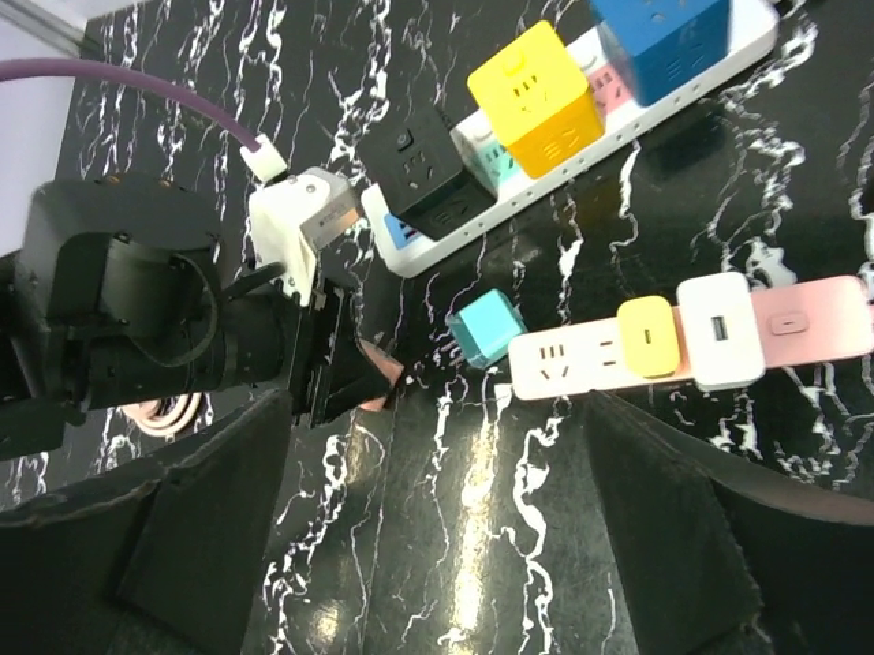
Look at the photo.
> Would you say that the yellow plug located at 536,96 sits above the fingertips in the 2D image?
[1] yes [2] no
[1] yes
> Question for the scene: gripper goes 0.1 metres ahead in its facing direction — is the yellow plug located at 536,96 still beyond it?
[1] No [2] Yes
[2] Yes
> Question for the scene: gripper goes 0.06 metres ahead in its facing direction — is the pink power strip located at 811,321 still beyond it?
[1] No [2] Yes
[2] Yes
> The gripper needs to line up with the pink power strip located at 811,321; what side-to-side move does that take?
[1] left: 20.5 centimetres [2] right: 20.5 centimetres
[2] right: 20.5 centimetres
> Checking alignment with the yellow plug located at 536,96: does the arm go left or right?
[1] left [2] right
[2] right
